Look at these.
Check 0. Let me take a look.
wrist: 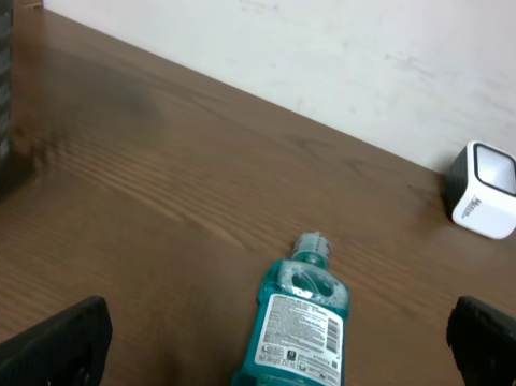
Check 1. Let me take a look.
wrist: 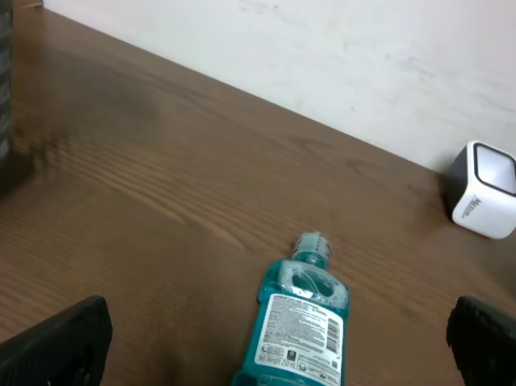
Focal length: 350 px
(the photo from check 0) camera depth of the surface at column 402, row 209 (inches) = 18
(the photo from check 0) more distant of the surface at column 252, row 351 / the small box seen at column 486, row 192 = small box seen at column 486, row 192
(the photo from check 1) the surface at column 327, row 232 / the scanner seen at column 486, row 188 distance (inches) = 10
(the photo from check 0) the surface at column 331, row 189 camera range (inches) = 18
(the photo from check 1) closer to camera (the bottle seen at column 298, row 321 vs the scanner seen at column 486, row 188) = bottle
